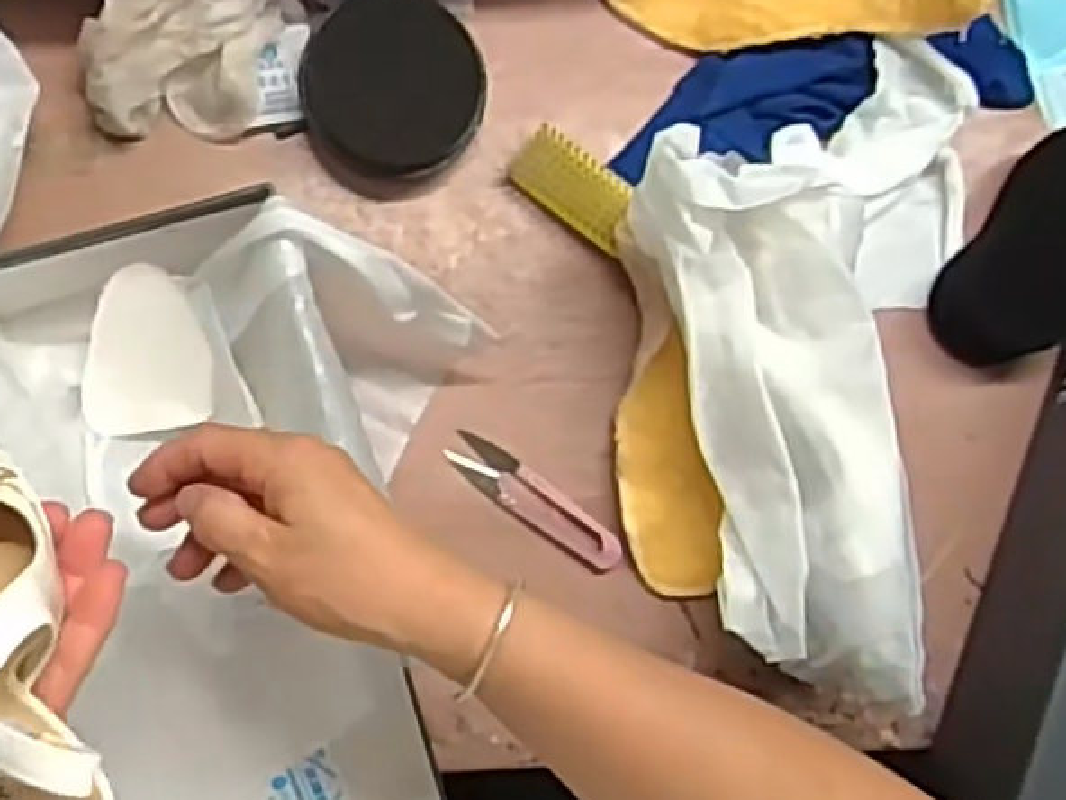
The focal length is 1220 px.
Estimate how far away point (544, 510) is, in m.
0.63
